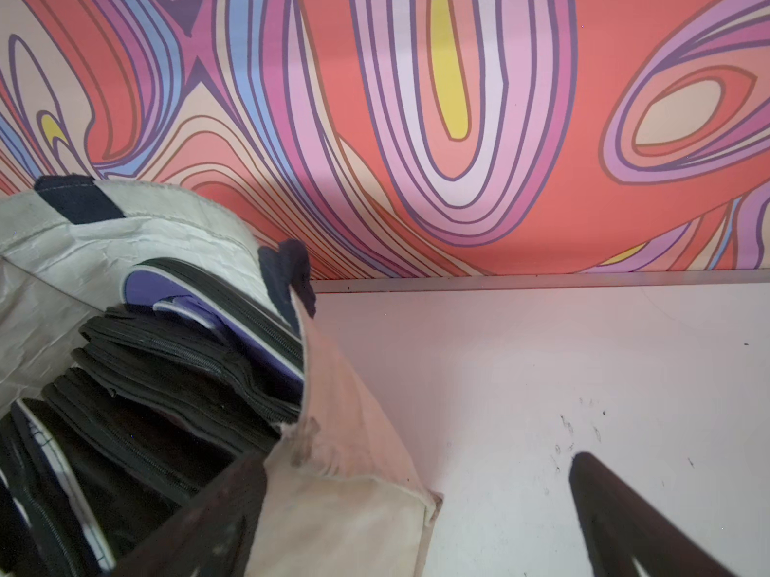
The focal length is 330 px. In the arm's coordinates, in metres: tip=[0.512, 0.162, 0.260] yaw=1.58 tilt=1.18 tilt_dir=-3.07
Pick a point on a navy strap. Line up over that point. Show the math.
Navy strap: at (72, 194)
Spot straight below the gripper: (453, 547)
Gap right in the picture ≈ -0.229 m
Gap up in the picture ≈ 0.155 m
Picture right, in the arm's axes = (cos(yaw), sin(yaw)) = (cos(1.58), sin(1.58)) = (-0.009, 1.000)
Picture up, in the arm's axes = (-sin(yaw), cos(yaw)) = (-1.000, -0.009)
Move = gap right × picture right + gap up × picture up = -0.229 × (-0.009, 1.000) + 0.155 × (-1.000, -0.009) = (-0.153, -0.230) m
Target = tip + move = (0.512, 0.162) + (-0.153, -0.230) = (0.359, -0.068) m
Distance to move = √((-0.153)² + (-0.230)²) = 0.276 m
Already lined up (within 0.02 m)? 0.276 ≥ 0.02, so no
